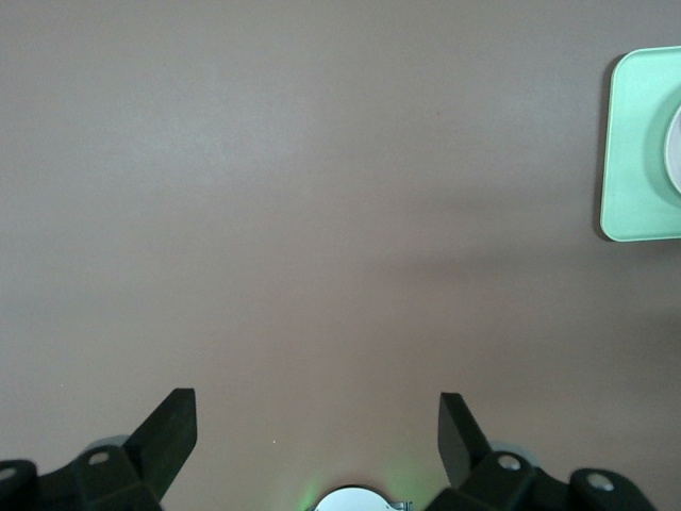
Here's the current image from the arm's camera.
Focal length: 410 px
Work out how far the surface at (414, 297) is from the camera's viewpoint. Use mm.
650 millimetres
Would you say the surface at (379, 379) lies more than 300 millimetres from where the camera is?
Yes
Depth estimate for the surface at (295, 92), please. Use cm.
58.2 centimetres
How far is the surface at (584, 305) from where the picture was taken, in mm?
650 millimetres
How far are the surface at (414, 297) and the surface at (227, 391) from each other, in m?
0.351 metres
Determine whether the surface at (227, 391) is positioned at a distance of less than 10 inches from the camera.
No
